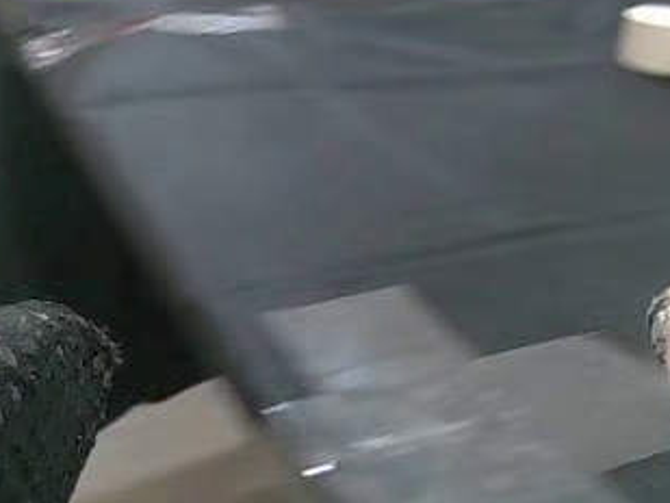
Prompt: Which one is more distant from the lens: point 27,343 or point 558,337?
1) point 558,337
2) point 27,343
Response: 1

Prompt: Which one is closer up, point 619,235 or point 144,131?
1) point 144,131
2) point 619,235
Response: 2

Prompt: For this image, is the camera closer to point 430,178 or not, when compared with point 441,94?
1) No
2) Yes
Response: 2

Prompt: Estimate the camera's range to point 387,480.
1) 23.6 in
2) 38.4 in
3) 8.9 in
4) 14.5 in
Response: 3

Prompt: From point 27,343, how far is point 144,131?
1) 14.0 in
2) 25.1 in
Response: 1

